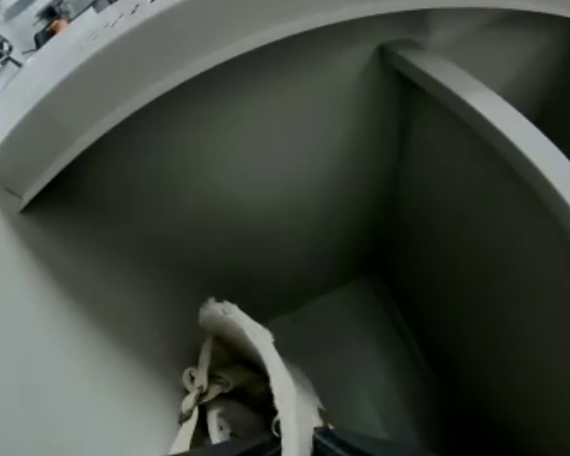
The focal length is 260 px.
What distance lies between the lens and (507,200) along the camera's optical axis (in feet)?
0.32

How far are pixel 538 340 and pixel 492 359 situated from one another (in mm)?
65

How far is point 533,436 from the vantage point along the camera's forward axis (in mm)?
93

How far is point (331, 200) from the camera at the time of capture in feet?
0.68

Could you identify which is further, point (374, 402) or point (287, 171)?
point (374, 402)

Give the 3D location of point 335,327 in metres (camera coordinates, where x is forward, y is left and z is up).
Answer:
(0.351, -0.074, -0.143)

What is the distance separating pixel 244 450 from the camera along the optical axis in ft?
0.22

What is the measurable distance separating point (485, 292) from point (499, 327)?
0.03 m

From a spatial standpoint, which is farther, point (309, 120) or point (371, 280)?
point (371, 280)

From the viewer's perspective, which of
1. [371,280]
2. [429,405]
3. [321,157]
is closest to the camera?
[321,157]

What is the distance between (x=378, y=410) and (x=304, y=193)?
30.3 cm

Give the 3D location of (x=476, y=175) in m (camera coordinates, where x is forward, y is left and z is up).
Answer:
(0.113, -0.094, 0.032)

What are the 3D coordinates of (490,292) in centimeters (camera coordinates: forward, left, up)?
(12.5, -12.4, -3.2)

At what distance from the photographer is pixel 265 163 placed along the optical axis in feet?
0.51

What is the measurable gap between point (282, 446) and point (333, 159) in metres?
0.17

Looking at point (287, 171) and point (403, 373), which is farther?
point (403, 373)

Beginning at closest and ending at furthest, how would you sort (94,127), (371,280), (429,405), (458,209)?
(94,127), (458,209), (429,405), (371,280)

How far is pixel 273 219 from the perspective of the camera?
0.645 ft

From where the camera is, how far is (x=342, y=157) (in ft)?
0.58

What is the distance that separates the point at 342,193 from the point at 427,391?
29.1 centimetres

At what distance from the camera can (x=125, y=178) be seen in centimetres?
12.0

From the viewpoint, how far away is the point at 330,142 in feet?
0.53

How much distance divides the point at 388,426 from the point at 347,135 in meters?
0.35
